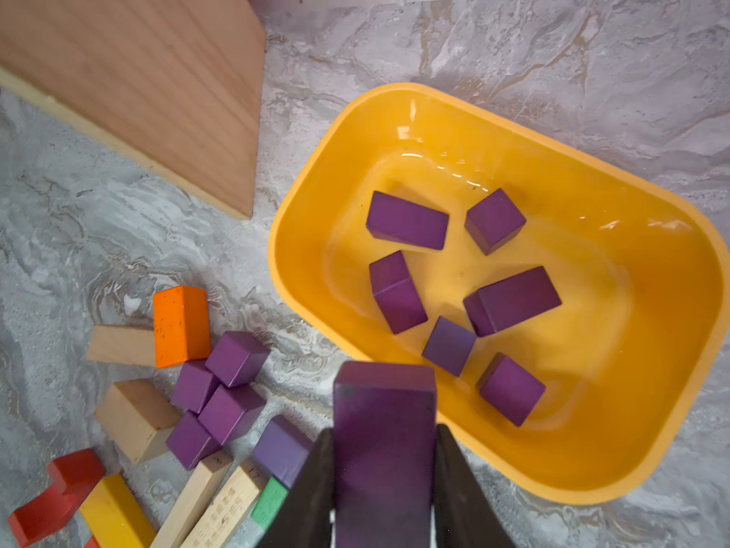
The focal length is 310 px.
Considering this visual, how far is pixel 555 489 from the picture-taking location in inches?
5.78

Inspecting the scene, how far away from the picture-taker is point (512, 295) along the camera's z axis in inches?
8.29

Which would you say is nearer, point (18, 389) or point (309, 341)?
point (309, 341)

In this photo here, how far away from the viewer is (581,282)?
0.705 ft

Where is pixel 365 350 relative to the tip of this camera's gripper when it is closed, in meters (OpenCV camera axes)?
(-0.004, -0.006, 0.092)

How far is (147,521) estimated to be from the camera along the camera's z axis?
26.5cm

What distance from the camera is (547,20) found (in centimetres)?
26.1

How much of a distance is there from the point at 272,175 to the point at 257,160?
24 mm

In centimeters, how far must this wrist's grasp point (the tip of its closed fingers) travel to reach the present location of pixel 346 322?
12.8

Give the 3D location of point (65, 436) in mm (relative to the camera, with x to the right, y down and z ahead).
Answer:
(-278, 141, 303)

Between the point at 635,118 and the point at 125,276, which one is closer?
the point at 635,118

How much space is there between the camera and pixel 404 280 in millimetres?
221

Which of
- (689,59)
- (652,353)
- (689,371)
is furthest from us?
(689,59)

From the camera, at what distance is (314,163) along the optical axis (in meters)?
0.213

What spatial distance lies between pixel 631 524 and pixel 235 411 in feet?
0.895

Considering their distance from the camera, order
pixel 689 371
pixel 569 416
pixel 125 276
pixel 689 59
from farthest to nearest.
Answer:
pixel 125 276 > pixel 689 59 > pixel 569 416 > pixel 689 371

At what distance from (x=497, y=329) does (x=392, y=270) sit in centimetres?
8.1

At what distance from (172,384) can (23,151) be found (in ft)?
1.164

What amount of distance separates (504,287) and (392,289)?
0.259ft

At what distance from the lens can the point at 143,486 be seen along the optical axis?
27.4 centimetres

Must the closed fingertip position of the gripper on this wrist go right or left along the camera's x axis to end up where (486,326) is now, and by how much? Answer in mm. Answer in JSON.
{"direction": "right", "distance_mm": 79}

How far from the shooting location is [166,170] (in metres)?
0.209

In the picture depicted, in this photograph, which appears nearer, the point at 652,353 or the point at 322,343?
the point at 652,353

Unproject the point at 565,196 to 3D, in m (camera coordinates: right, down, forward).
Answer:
(0.134, -0.049, 0.199)

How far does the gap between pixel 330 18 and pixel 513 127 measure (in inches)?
9.75

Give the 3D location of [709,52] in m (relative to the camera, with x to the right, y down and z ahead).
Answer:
(0.269, -0.161, 0.224)

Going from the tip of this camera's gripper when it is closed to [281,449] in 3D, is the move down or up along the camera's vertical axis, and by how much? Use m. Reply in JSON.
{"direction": "down", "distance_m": 0.073}
